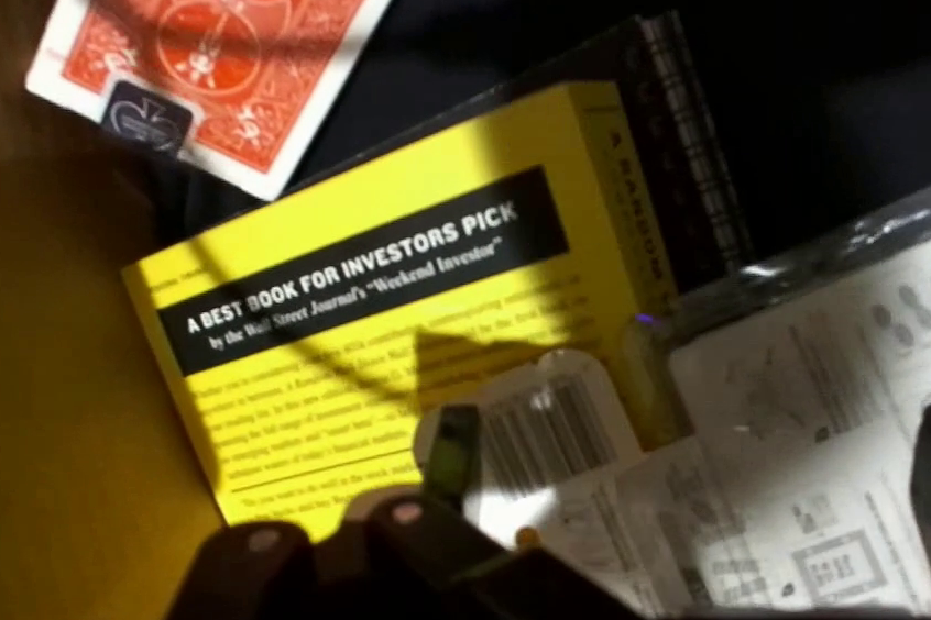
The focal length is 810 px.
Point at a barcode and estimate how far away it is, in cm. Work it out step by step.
Location: (544, 432)
Opposite edges: (525, 392), (558, 482)
Apparent size = √((558 − 525)² + (482 − 392)²) = 96 px
True size ≈ 2.2 cm
Depth = focal length × true size ÷ apparent size = 810 × 2.2 ÷ 96 = 18.6 cm
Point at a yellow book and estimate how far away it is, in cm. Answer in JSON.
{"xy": [466, 256], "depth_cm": 18.5}
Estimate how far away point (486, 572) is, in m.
0.095
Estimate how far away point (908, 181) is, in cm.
19.4
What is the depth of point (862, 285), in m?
0.175
